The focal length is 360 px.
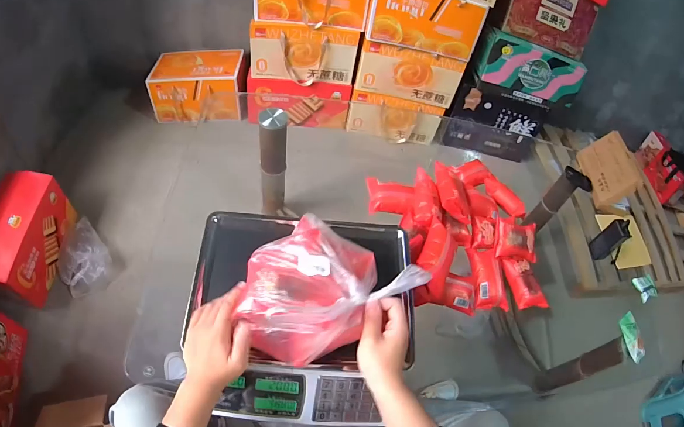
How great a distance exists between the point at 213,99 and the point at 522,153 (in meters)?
1.593

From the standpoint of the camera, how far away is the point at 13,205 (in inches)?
31.97

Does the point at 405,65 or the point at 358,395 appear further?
the point at 405,65

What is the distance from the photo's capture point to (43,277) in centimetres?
88.0

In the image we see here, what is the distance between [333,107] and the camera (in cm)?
146.4

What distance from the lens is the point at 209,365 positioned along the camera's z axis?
1.304 ft

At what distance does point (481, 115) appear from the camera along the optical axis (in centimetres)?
148.0

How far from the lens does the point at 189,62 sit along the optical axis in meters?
1.356

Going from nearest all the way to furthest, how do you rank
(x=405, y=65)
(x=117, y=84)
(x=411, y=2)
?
(x=411, y=2) → (x=405, y=65) → (x=117, y=84)

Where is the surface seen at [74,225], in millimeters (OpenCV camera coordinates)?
(-923, 34, 1004)

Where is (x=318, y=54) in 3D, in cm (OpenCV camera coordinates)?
(-6.9, -59.4, 125.4)

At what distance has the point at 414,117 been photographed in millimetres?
1499

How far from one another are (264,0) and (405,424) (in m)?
1.297

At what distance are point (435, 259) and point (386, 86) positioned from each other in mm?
964

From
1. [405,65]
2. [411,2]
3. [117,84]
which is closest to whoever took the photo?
[411,2]

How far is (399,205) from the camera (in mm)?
743

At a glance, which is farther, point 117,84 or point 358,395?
point 117,84

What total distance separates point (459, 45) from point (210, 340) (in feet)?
4.090

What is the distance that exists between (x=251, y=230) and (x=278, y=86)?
3.125 ft

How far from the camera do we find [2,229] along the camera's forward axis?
75.8 cm

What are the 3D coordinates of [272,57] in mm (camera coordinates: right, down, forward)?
(-240, -596, 1256)

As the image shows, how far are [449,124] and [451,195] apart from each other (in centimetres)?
95.6
